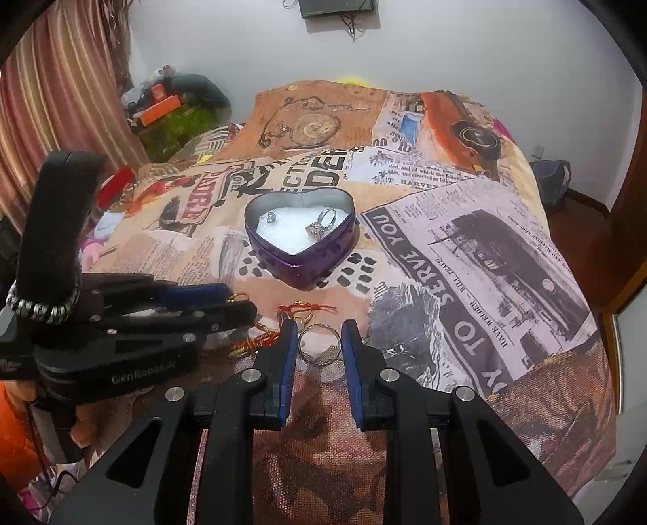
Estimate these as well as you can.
the purple heart tin seen at <299, 270> est. width	3 inches
spatial distance the purple heart tin seen at <299, 270> to the bedspread seen at <320, 471>	5 inches
